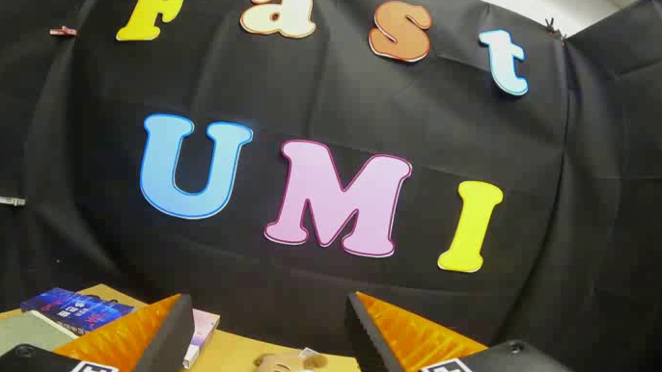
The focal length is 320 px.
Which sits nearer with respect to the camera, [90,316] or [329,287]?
[90,316]

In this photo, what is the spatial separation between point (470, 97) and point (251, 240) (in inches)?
31.57

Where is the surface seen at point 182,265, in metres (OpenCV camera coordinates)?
(-0.425, 0.277, 0.833)

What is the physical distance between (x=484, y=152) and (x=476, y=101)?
0.178 metres

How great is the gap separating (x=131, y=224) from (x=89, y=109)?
499mm

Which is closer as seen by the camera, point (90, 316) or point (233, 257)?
point (90, 316)

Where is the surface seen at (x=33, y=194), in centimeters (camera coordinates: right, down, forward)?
(-105.5, 5.5, 76.5)

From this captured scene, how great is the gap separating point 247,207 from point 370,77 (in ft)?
1.785

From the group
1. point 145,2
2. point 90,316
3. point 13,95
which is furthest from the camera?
point 145,2

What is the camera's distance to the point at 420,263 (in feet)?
2.833

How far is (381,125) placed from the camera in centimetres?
85.5

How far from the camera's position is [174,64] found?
33.39 inches

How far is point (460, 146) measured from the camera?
0.868 metres

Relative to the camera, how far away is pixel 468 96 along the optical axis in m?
0.869

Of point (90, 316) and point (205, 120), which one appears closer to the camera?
point (90, 316)

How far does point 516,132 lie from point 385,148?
1.496 ft

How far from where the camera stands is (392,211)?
85.2cm

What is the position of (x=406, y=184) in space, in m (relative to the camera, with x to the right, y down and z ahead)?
(0.211, -0.003, 0.861)

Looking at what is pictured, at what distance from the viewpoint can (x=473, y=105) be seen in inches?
34.25

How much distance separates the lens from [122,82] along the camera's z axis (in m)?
0.841

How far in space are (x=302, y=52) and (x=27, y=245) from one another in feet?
4.116

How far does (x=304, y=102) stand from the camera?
84.6 cm

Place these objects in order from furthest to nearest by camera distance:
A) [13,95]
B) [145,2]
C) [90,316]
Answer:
[145,2] → [13,95] → [90,316]
